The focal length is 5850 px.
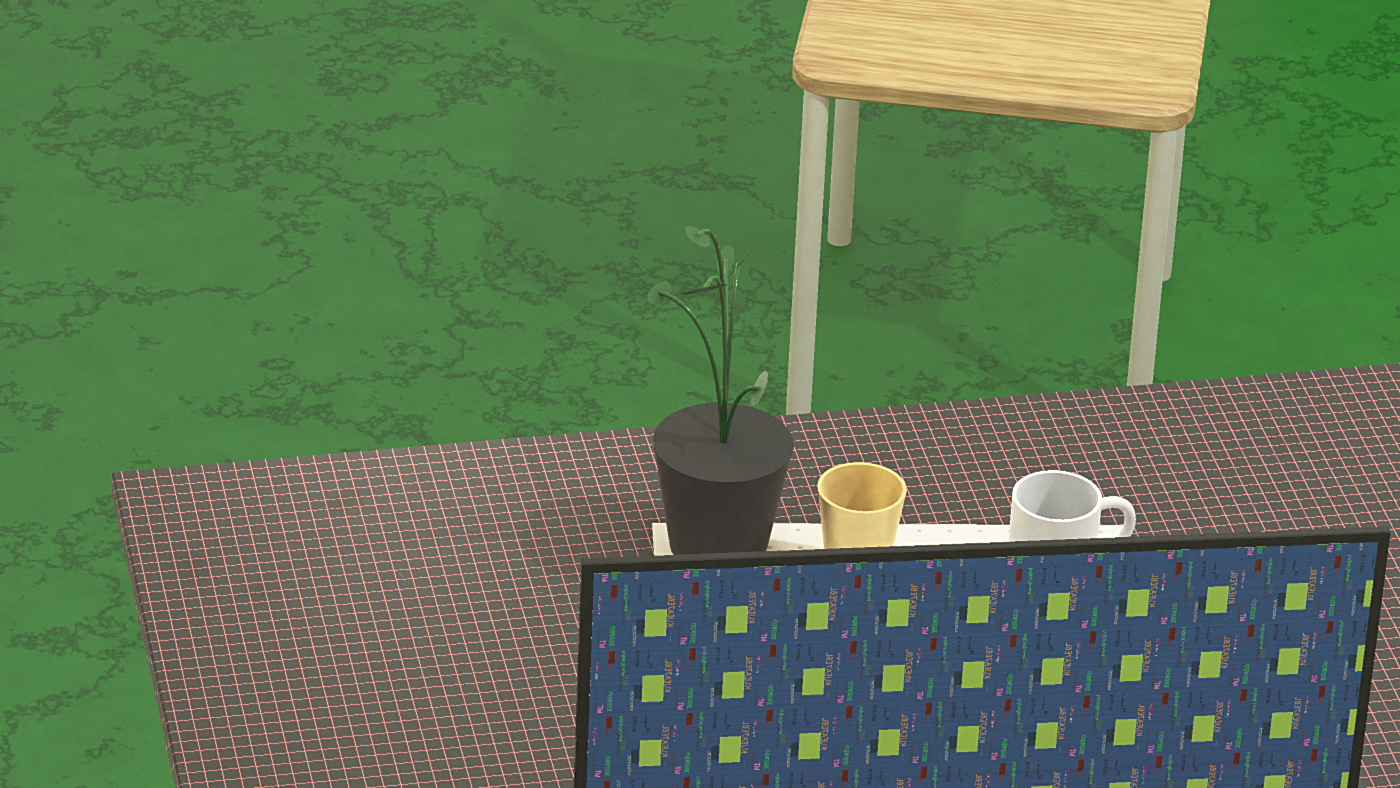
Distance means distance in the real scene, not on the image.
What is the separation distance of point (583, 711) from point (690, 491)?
718 mm

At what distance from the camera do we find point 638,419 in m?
6.593

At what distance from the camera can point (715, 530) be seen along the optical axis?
5.129m

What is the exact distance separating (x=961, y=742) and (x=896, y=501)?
0.699 metres

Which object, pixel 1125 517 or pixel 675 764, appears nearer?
pixel 675 764

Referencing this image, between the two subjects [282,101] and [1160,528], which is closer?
[1160,528]

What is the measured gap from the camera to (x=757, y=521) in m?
5.135

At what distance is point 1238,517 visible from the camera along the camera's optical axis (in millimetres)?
5271

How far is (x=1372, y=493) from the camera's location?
531.1 cm

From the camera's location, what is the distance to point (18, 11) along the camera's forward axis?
729.2cm

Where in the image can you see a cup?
[860,505]

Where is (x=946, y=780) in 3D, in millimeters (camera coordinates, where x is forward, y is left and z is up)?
(4489, -189, -297)

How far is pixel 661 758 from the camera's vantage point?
14.576ft

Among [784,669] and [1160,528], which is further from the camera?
[1160,528]

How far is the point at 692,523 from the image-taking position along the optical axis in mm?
5132

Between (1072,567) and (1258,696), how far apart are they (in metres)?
0.201

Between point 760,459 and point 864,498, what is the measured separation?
112 mm

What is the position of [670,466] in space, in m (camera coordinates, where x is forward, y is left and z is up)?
(5.104, 0.026, -0.063)
